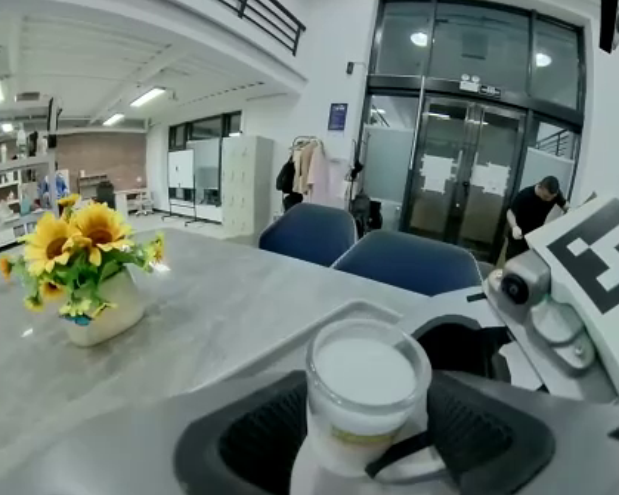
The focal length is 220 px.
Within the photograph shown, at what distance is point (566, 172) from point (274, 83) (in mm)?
4754

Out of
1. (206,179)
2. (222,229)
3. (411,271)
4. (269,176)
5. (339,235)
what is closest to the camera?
(411,271)

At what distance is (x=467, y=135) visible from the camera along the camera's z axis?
2.635 metres

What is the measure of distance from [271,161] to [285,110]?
95.5 cm

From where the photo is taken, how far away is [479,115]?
97.09 inches

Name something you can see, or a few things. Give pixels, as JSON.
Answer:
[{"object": "pale vase", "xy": [102, 319]}]

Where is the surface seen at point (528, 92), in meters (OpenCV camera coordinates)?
(3.070, -2.515, 1.980)

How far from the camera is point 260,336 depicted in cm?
28.5

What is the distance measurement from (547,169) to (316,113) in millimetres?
3780

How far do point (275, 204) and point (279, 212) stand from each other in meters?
0.168

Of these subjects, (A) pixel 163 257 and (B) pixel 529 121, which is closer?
(A) pixel 163 257

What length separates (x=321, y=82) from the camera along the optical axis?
3.333 meters

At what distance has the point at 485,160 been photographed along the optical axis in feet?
8.453

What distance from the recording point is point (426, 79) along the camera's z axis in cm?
269.1

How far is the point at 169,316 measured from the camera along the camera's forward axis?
0.317 m

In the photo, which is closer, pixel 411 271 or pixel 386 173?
pixel 411 271

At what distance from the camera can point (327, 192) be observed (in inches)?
140.36

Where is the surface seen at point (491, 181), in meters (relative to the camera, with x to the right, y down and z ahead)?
(2.652, -1.086, 2.588)
